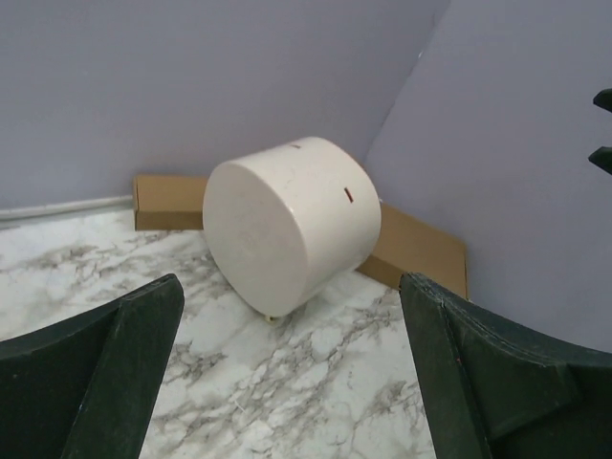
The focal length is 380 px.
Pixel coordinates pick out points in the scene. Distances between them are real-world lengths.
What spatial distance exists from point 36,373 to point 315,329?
59.8 centimetres

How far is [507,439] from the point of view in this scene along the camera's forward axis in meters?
0.07

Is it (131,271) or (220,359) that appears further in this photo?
(131,271)

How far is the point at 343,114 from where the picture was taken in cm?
87.2

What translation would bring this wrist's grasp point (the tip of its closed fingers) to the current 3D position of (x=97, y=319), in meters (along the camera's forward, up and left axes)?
(-0.055, -0.003, 0.047)

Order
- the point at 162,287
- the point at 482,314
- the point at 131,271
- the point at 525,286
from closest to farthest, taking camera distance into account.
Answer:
the point at 482,314
the point at 162,287
the point at 131,271
the point at 525,286

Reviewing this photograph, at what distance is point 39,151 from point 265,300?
404 mm

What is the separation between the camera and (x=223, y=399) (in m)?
0.52

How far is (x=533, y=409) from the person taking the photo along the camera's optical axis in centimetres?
6.4

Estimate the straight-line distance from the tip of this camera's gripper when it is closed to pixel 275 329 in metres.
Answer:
0.49

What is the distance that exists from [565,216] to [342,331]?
474mm

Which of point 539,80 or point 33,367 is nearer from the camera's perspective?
point 33,367

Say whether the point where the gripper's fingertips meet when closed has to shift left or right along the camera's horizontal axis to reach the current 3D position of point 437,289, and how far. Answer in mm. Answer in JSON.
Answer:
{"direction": "right", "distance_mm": 48}

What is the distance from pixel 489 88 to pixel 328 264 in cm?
54.7

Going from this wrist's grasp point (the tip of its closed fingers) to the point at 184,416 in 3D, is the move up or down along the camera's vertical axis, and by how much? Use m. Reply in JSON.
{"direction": "down", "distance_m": 0.219}

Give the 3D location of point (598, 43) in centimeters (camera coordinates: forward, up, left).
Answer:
(61.6, 31.6, -47.8)

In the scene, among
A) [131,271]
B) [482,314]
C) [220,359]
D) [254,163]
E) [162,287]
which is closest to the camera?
[482,314]

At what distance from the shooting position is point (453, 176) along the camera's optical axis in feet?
2.83

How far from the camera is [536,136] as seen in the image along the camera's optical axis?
712mm

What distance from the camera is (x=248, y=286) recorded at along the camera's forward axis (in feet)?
1.94

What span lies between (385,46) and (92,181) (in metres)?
0.63

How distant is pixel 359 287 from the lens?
0.75 meters

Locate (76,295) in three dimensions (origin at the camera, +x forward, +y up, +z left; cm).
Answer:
(54.2, -9.0, 34.1)

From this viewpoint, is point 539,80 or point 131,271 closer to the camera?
point 131,271

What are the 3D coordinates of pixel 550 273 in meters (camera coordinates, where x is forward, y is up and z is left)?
(0.743, -0.079, -0.482)

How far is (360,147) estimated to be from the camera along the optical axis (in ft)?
3.33

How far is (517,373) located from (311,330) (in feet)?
1.95
